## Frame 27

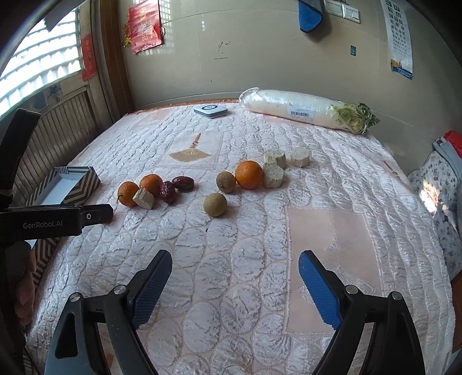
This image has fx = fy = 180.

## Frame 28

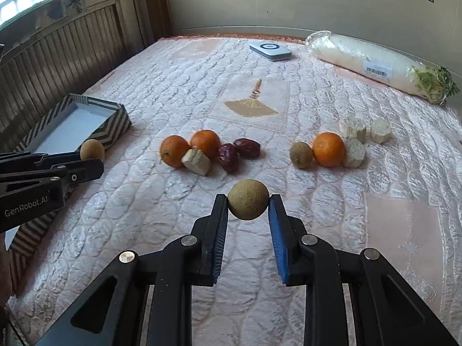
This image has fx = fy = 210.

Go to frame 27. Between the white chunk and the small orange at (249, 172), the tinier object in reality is the white chunk.
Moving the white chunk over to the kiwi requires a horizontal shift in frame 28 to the right.
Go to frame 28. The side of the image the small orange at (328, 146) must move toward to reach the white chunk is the left.
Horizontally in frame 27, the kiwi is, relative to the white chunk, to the right.
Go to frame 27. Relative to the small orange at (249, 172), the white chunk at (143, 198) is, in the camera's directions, 123 millimetres left, 29 millimetres down and 10 millimetres back.
